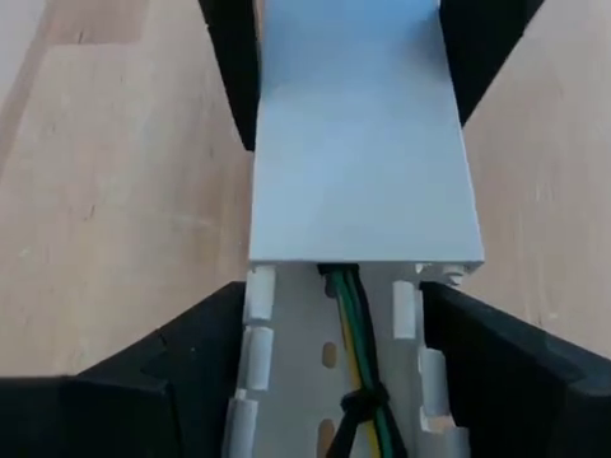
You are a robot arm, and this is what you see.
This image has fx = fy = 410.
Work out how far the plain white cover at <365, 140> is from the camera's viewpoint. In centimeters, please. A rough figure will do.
9 cm
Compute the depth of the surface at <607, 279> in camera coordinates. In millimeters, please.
124 mm
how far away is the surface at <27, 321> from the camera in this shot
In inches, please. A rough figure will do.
5 in
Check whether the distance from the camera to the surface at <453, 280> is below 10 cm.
yes
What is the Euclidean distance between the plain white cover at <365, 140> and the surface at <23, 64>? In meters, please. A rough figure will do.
0.15 m
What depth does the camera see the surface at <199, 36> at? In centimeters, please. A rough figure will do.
16 cm
